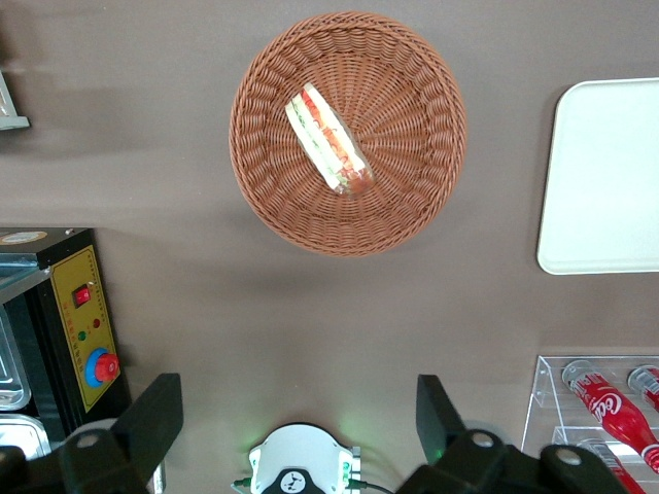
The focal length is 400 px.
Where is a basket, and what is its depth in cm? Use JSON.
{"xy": [408, 197], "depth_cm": 55.1}
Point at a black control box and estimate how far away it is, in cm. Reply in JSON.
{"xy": [72, 329], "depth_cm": 55.6}
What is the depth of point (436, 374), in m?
0.669
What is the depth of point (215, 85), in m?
0.529
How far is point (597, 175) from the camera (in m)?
0.549
